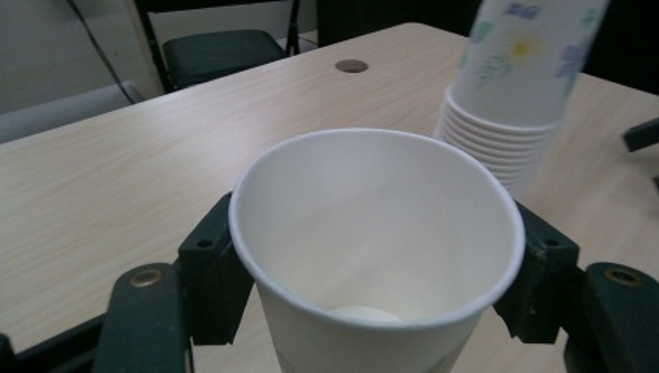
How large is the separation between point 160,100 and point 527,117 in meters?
0.396

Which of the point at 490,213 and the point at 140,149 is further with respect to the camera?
the point at 140,149

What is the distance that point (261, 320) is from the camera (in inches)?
8.23

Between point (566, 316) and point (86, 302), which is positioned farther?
point (86, 302)

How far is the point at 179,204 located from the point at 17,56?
53.51 inches

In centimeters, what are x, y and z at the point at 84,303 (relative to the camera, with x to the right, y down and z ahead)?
(-15.8, 7.5, 21.5)

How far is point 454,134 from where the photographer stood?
217mm

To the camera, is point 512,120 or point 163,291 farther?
point 512,120

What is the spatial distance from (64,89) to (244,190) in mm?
1593

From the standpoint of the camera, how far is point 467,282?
8.4 cm

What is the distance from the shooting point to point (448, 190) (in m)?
0.091

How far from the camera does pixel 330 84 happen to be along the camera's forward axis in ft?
1.487

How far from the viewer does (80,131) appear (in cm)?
36.0

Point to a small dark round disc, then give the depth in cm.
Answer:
(353, 66), 50.1 cm

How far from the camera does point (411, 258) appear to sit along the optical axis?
0.110m

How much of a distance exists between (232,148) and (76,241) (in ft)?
0.497

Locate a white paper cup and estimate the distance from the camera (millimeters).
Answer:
[373, 226], 112 millimeters

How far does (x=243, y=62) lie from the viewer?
1.080 metres

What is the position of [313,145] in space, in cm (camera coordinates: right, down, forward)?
(-0.5, -1.1, 9.3)
